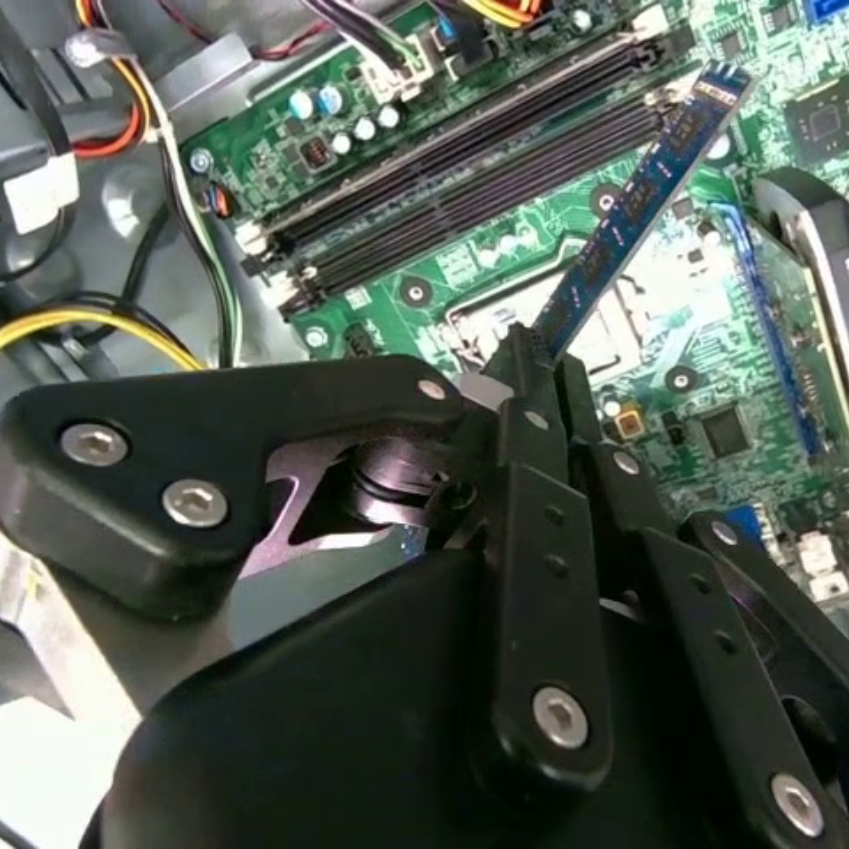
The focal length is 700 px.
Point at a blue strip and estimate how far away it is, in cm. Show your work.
Position in the image: (720, 89)
Opposite edges: (547, 342), (735, 68)
Apparent size = √((735 - 547)² + (342 - 68)²) = 332 px
Actual size ≈ 7.0 cm
Distance from the camera = focal length × actual size / apparent size = 700 × 7.0 / 332 = 14.8 cm
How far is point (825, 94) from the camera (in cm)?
21.7
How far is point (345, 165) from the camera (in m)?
0.232
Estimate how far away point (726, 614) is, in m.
0.093
